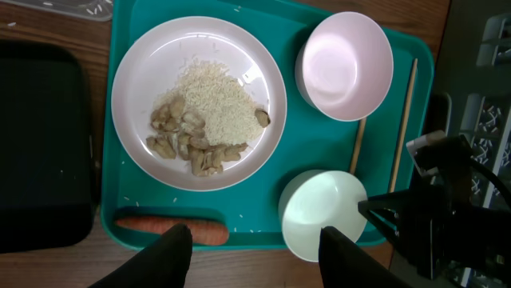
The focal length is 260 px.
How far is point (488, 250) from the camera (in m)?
0.216
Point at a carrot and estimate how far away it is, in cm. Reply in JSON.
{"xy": [210, 232], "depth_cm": 30.3}
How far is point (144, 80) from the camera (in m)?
0.269
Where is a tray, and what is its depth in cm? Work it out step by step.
Position in the image: (316, 143)
Opposite edges: (105, 124), (357, 124)
Size in the image = 357 - 105 = 252 px
Real size ≈ 30.9 cm
Distance = focal length * real size / size in the image = 260 * 30.9 / 252 = 31.9 cm
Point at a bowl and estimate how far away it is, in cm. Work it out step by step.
Position in the image: (345, 62)
Opposite edges: (308, 40), (387, 93)
Size in the image = sqrt((387 - 308)^2 + (93 - 40)^2) = 95 px
Real size ≈ 11.4 cm
Distance = focal length * real size / size in the image = 260 * 11.4 / 95 = 31.2 cm
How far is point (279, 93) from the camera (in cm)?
30.3
